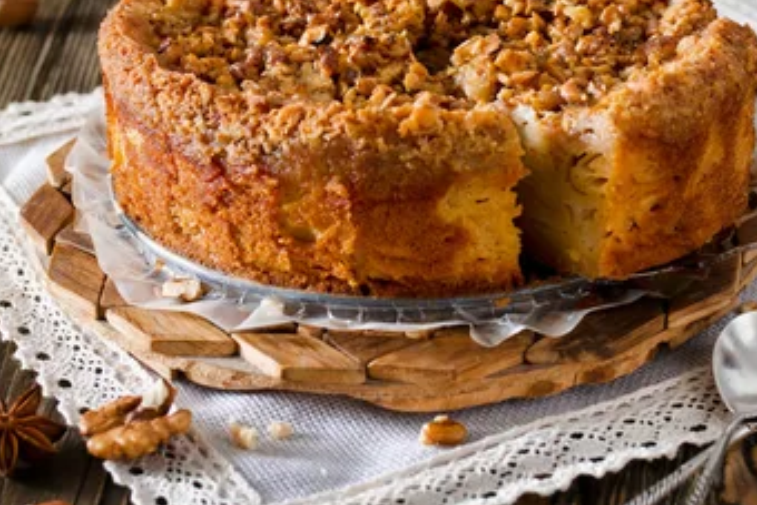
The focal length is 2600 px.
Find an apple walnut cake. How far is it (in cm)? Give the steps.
Location: (426, 105)
Endpoints: (105, 96), (751, 110)
Apparent size = sqrt((751 - 105)^2 + (110 - 96)^2) = 646 px
True size ≈ 18.6 cm
Distance from the camera = focal length * true size / apparent size = 2600 * 18.6 / 646 = 74.9 cm
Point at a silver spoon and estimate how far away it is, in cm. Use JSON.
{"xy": [746, 390], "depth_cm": 71.9}
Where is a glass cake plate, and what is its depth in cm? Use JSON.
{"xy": [410, 310], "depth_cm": 73.2}
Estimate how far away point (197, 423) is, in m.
0.720
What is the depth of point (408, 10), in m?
0.800
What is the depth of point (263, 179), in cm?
72.2
